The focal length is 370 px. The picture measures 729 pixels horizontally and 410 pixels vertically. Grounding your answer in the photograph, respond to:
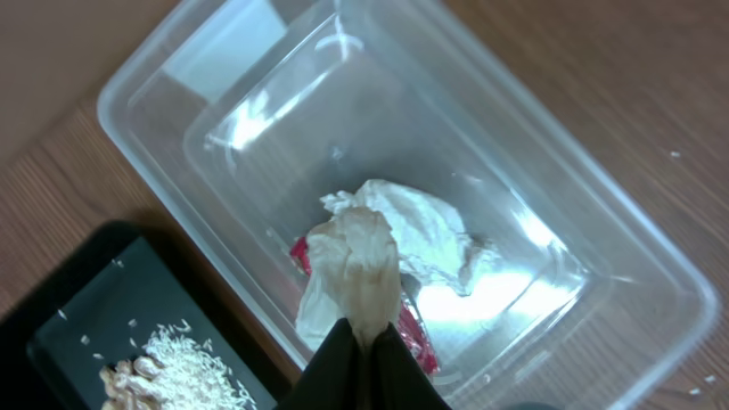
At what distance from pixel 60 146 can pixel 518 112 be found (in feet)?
1.309

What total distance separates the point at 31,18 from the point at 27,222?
0.565ft

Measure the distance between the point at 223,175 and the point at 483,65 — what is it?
23.4cm

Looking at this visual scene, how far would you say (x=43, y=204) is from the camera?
12.95 inches

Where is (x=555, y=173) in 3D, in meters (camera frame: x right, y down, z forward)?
(0.150, -0.025, 0.291)

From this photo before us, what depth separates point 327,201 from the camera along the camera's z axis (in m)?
0.286

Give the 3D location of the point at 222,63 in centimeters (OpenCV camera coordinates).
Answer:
(-11.0, -10.9, 28.2)

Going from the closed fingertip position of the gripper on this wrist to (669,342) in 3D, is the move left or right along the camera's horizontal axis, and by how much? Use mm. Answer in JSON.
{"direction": "right", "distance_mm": 154}

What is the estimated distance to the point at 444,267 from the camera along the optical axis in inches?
10.26

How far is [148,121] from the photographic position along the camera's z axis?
0.891 ft

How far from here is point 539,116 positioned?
0.293 meters

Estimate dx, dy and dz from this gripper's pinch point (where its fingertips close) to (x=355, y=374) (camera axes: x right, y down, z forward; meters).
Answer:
(-0.001, 0.000, -0.021)

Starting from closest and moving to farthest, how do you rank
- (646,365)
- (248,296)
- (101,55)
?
(248,296), (646,365), (101,55)

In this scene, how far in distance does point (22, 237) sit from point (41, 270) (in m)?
0.035

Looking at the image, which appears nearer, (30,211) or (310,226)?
(310,226)

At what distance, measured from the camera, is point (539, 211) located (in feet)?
0.941

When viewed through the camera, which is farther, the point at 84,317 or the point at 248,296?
the point at 84,317

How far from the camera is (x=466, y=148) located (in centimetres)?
29.5

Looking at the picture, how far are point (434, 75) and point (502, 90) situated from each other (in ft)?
0.184

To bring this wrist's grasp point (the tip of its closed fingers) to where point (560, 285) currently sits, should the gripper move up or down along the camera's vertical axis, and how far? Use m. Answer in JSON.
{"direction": "down", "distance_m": 0.027}

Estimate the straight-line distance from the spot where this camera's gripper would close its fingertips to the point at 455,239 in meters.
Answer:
0.175

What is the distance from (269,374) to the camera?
309mm

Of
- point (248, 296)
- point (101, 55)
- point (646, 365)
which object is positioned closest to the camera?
point (248, 296)

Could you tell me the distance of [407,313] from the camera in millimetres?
264

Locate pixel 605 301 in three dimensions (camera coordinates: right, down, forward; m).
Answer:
(0.186, 0.074, 0.284)

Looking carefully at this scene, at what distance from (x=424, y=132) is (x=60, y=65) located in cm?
31.3

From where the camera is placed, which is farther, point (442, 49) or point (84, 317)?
point (84, 317)
